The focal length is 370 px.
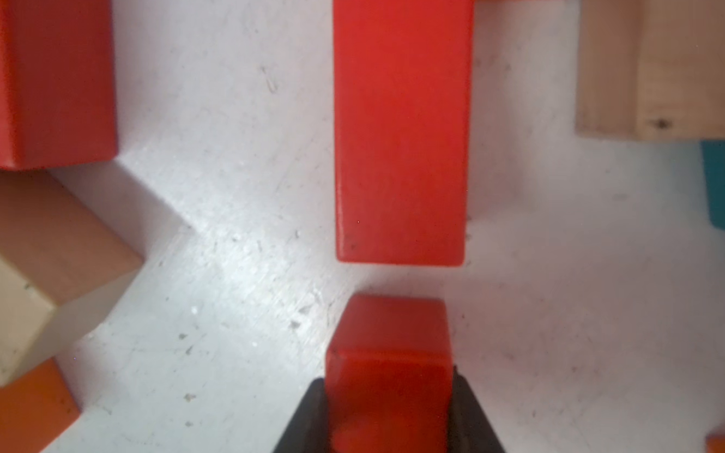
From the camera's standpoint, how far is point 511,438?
0.406 feet

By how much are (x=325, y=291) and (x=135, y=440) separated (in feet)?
0.280

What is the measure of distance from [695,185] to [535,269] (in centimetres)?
4.8

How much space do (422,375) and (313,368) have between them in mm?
53

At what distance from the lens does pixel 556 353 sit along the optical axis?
113 millimetres

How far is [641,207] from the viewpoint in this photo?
0.318ft

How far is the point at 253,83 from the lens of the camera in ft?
0.339

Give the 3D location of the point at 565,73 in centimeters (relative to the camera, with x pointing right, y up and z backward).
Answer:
(5.4, 3.8, -9.0)

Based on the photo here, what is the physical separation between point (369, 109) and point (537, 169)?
0.177 ft

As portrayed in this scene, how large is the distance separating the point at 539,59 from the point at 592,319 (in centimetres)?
7.4

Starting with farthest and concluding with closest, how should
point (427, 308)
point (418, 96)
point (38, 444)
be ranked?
point (38, 444) > point (427, 308) > point (418, 96)

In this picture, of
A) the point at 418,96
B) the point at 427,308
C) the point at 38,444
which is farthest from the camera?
the point at 38,444

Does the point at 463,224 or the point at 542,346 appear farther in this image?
the point at 542,346

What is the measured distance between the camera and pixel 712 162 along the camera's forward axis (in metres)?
0.084

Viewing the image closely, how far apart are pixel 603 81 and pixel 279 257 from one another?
0.097m

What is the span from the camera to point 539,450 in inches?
4.85

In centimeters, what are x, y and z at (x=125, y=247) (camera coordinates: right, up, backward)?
(-7.1, -0.5, -11.9)

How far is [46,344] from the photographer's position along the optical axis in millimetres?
108

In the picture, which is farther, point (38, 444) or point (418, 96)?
point (38, 444)

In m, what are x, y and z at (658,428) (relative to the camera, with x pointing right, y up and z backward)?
(0.094, -0.059, -0.115)

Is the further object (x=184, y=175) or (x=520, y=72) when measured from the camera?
(x=184, y=175)

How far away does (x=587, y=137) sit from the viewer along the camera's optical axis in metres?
0.089

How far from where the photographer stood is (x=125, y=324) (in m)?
0.129
